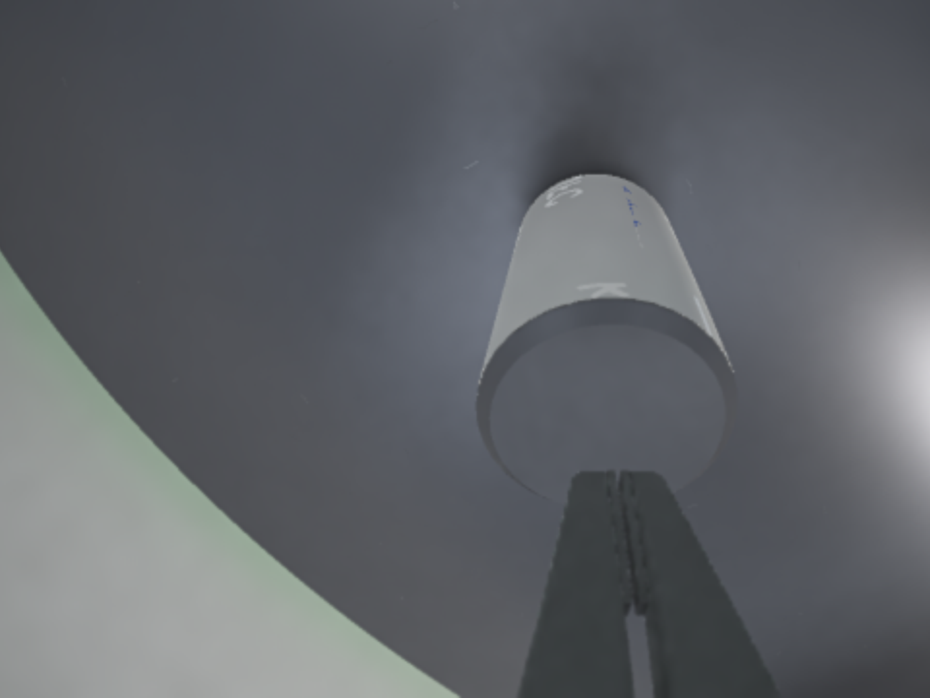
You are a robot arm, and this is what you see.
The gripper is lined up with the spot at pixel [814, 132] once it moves 10.1 cm to the right and 4.2 cm up.
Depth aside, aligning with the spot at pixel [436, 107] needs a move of 5.5 cm to the left and 4.3 cm up.
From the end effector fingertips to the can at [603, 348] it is 3.4 cm.
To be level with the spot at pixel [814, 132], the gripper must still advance 14.9 cm.
